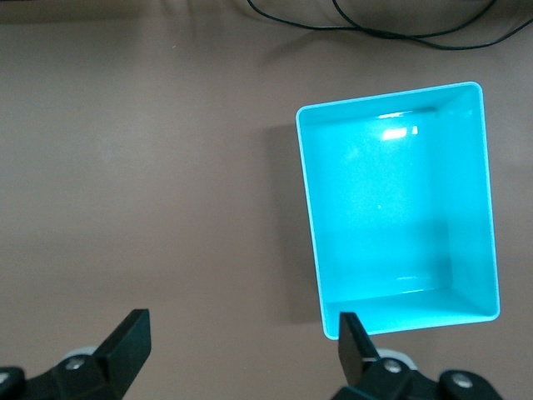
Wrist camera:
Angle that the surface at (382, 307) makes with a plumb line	3 deg
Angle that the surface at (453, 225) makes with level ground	86 deg
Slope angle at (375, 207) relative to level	0 deg
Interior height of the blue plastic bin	104 millimetres
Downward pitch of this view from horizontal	85 deg
